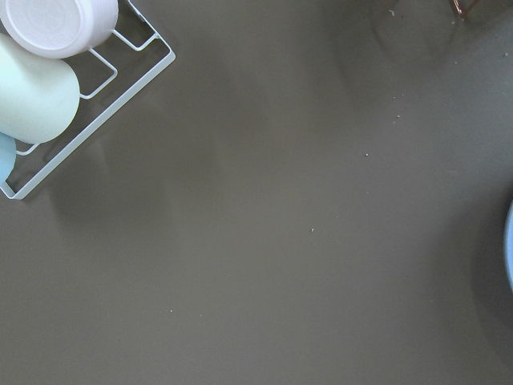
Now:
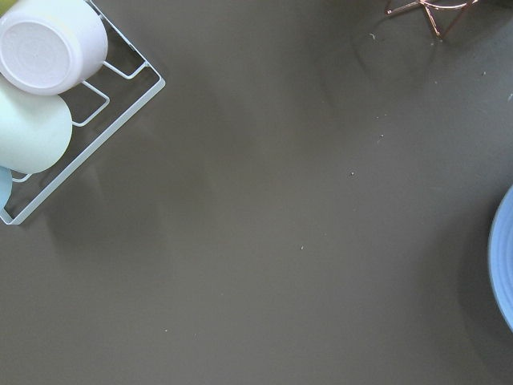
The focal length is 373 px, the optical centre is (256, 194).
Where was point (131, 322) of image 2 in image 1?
[136, 301]
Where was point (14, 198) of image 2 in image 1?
[16, 172]
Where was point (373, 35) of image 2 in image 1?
[392, 12]
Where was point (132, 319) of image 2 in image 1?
[136, 298]
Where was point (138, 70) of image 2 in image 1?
[147, 42]
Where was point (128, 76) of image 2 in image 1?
[137, 48]
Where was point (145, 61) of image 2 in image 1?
[155, 32]
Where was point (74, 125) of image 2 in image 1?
[80, 97]
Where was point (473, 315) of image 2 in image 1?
[486, 302]
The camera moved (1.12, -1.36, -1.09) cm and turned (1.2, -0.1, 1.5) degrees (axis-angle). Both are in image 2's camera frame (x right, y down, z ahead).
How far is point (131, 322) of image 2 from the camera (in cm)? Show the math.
In image 1: (136, 301)
Lens distortion: small
With the camera's turn undone = (136, 301) rotated by (-1.2, 0.1, -1.5) degrees = (139, 313)
Parallax in y = 313 - 322 = -9 px, too small to triangulate
Estimated depth ≈ 38.8 cm
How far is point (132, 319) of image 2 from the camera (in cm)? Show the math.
In image 1: (136, 298)
Lens distortion: small
With the camera's turn undone = (136, 298) rotated by (-1.2, 0.1, -1.5) degrees = (139, 310)
Parallax in y = 310 - 319 = -9 px, too small to triangulate
Estimated depth ≈ 38.8 cm
